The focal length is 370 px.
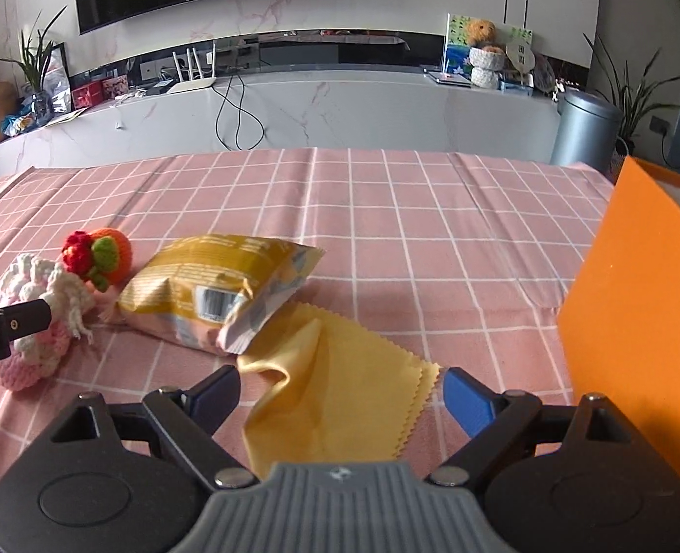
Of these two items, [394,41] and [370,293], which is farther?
[394,41]

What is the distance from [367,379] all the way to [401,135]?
4.260 feet

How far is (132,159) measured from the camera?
53.68 inches

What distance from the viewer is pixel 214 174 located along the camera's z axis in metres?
0.363

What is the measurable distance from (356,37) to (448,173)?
49.99 inches

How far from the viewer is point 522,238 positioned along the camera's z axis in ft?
0.899

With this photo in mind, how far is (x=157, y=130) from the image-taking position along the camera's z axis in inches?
50.67

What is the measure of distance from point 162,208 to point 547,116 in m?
1.451

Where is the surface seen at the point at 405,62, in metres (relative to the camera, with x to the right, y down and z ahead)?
(0.274, -0.901, 1.343)

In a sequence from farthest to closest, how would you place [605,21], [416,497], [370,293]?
[605,21]
[370,293]
[416,497]

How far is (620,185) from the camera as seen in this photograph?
13.7cm

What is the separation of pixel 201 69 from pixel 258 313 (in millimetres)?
1547

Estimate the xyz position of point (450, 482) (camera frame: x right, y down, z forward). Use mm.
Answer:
(21, 39, 60)

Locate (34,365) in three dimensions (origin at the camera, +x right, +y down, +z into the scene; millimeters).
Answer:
(-181, 51, 156)

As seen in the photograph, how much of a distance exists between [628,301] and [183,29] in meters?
1.740

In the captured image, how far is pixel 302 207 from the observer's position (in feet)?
1.006

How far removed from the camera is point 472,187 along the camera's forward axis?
1.106 feet

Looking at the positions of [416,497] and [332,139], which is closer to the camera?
[416,497]

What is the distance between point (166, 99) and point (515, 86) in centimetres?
138.5

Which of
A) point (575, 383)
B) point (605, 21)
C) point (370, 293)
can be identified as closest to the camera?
point (575, 383)

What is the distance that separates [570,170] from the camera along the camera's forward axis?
0.390 m

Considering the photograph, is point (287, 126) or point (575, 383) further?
point (287, 126)

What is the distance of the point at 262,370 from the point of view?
169 millimetres
